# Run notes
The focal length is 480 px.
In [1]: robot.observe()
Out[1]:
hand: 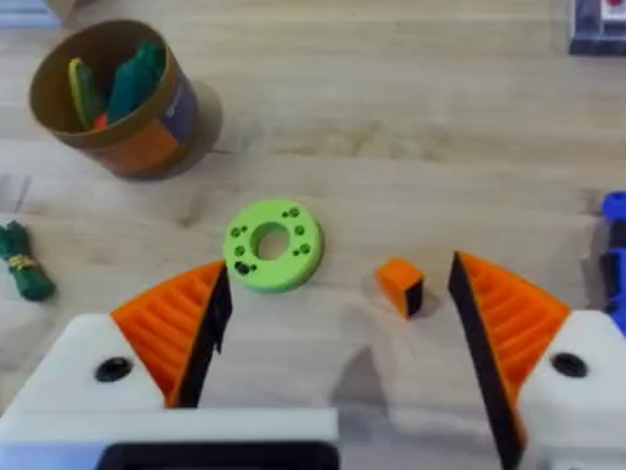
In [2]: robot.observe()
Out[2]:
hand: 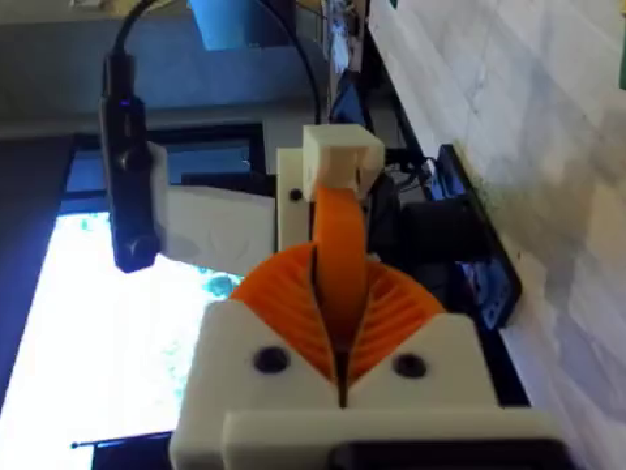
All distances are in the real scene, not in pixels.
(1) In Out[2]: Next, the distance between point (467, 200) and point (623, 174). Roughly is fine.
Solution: It comes to 0.20 meters.
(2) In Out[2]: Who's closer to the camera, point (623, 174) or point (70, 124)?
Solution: That would be point (623, 174).
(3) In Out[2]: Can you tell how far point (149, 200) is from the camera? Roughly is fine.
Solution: Estimated at 0.35 meters.
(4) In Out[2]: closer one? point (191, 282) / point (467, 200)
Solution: Point (467, 200) is nearer.
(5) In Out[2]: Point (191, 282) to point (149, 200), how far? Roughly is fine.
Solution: Roughly 2.69 meters.
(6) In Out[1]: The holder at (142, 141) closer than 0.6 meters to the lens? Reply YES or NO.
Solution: YES
